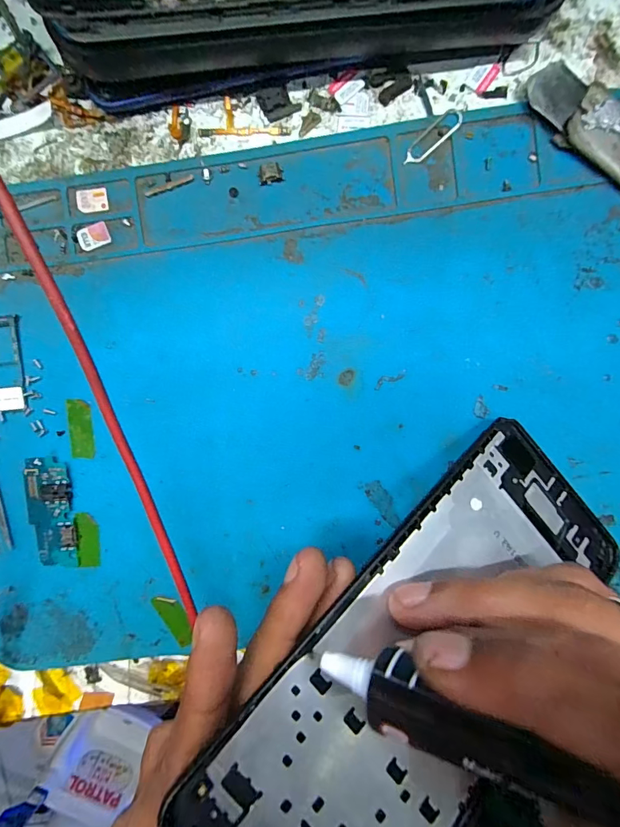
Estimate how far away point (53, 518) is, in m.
0.158
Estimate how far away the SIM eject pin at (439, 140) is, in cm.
14.9
